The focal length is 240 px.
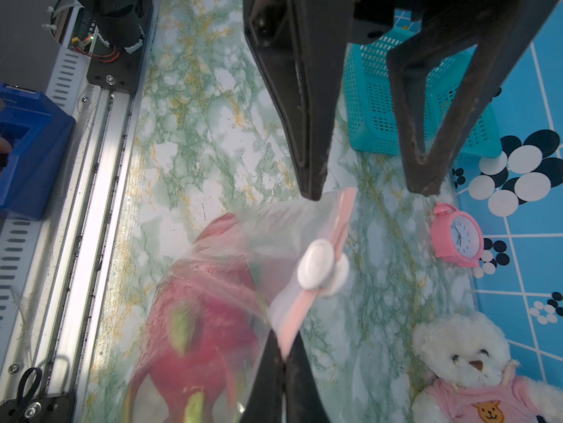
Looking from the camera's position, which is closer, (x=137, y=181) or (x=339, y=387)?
(x=137, y=181)

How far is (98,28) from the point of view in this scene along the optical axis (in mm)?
358

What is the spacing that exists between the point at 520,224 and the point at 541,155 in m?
0.13

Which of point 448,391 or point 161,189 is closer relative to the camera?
point 161,189

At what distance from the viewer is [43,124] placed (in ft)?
0.98

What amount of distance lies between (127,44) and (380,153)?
534 mm

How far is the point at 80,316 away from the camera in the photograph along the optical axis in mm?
305

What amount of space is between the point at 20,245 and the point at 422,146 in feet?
1.49

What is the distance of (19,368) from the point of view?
0.28m

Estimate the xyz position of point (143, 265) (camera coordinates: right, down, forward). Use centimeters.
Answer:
(-20.3, 7.3, 34.3)

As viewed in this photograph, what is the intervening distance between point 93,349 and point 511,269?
74.4cm

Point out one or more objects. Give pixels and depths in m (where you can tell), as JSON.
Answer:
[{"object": "white slider", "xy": [322, 271], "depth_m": 0.078}, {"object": "pink zip strip", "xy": [339, 222]}]

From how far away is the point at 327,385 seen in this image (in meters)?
0.40

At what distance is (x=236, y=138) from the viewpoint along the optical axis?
437 millimetres

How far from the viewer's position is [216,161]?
41.4 cm

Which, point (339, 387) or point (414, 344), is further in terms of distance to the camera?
point (414, 344)

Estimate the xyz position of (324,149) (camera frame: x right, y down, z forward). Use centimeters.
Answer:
(1.6, -2.1, 8.7)

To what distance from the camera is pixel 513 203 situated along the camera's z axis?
0.50 meters
